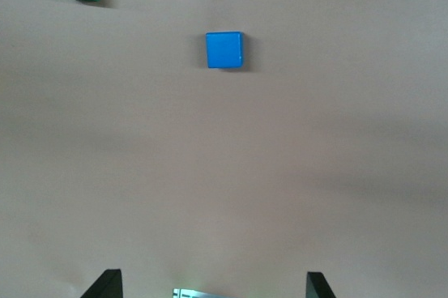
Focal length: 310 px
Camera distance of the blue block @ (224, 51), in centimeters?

about 45 centimeters

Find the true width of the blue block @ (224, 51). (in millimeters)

about 55 millimeters

